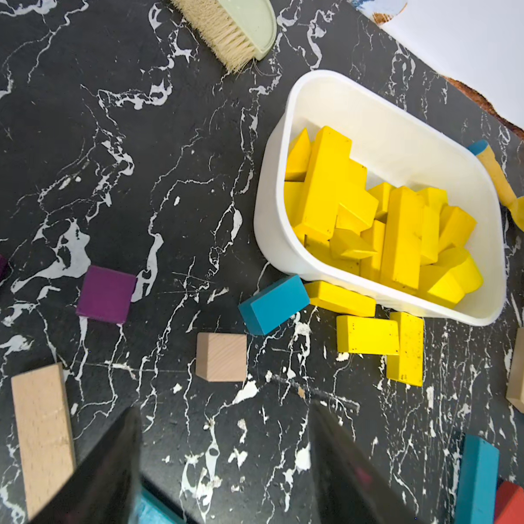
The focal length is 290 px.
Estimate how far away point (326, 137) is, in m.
0.252
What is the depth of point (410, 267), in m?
0.256
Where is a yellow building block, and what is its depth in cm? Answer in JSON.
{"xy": [330, 297], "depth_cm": 23.9}
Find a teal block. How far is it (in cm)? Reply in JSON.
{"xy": [479, 464], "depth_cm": 27.6}
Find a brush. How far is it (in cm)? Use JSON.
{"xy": [234, 24], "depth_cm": 29.2}
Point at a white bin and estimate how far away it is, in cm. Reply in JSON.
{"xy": [409, 155], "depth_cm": 29.9}
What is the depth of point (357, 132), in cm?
28.6
